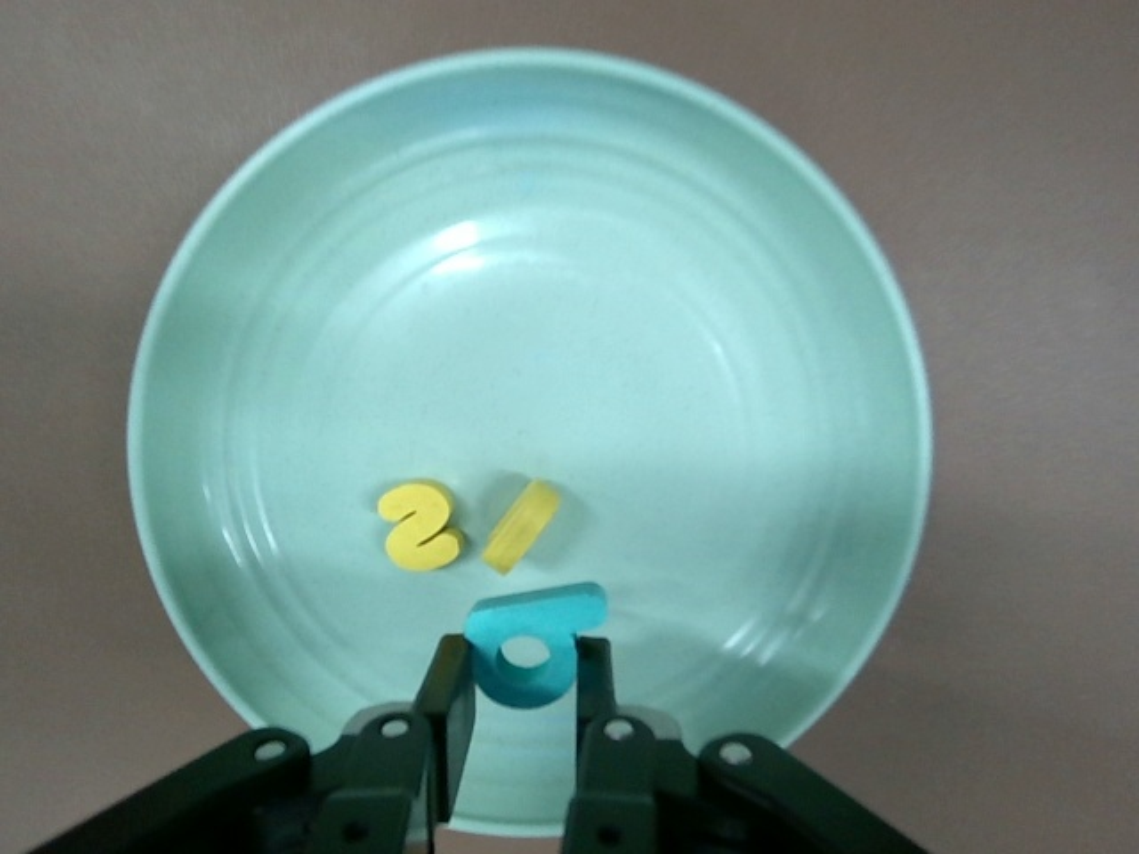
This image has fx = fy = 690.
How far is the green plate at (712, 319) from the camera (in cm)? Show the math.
Physical size ≈ 19.5 cm
Edges: (130, 398), (928, 398)
Size in pixels = 928 - 130 = 798 px
Depth = focal length × physical size / size in pixels = 690 × 19.5 / 798 = 16.9 cm
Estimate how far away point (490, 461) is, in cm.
19.1
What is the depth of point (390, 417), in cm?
18.8
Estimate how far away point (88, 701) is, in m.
0.204
